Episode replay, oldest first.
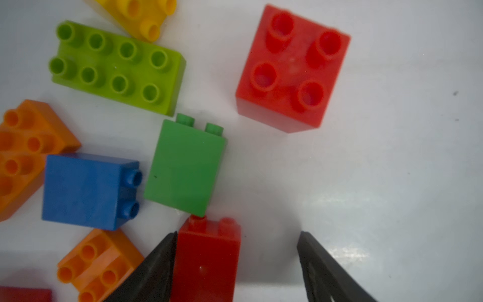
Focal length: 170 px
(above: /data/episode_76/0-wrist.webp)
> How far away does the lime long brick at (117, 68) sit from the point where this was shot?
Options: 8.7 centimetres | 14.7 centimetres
8.7 centimetres
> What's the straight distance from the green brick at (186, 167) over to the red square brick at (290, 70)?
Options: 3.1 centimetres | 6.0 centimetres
6.0 centimetres
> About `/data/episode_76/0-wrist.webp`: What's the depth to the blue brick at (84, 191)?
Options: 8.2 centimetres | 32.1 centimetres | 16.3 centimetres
8.2 centimetres
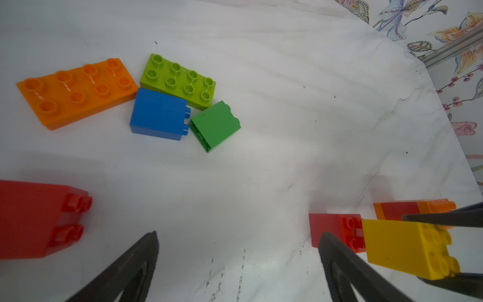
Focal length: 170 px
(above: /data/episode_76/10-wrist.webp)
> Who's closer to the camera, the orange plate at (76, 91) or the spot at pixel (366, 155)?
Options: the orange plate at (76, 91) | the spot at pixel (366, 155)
the orange plate at (76, 91)
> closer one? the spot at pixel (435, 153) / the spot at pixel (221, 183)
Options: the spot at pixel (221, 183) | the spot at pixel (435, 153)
the spot at pixel (221, 183)
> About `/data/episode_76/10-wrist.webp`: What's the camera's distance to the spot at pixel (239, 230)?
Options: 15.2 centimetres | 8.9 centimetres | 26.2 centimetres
15.2 centimetres
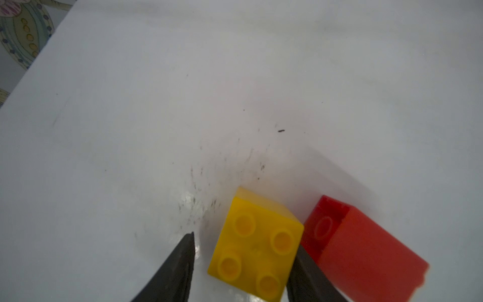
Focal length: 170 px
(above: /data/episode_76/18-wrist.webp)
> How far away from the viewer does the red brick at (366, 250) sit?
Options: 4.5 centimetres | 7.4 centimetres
7.4 centimetres
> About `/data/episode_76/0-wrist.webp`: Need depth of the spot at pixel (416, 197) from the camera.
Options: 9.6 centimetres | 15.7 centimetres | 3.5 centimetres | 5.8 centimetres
9.6 centimetres
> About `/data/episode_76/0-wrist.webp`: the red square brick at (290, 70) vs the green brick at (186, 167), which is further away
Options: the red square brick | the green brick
the green brick
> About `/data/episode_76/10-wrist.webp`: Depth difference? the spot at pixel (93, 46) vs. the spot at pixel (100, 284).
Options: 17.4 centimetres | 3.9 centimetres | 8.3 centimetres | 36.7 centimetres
8.3 centimetres
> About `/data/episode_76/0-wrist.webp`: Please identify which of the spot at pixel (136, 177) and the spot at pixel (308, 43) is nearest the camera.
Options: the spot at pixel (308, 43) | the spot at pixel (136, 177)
the spot at pixel (308, 43)
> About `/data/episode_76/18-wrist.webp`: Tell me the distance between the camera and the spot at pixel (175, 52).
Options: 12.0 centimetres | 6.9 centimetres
12.0 centimetres
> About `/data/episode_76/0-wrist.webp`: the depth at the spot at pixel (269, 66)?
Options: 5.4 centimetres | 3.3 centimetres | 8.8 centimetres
5.4 centimetres
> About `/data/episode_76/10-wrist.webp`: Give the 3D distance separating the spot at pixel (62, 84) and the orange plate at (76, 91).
0.9 centimetres
